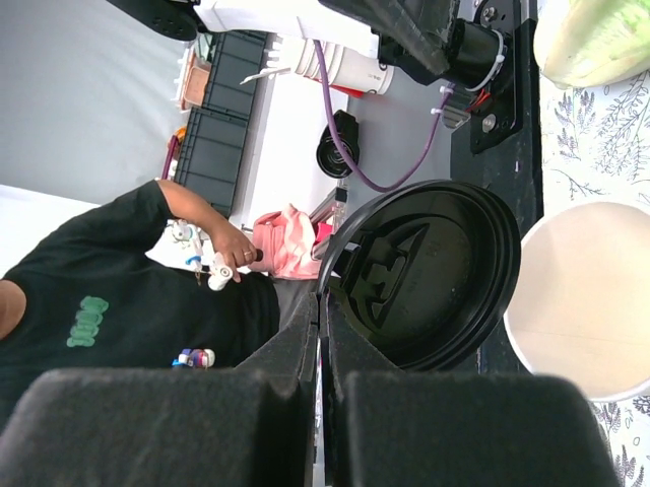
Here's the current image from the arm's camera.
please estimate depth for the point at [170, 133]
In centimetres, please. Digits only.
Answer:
238.1
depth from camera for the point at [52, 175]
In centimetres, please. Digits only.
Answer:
214.8
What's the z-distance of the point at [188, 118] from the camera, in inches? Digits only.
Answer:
90.3
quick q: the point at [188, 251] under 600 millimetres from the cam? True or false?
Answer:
false
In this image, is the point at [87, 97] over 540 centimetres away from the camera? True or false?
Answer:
false
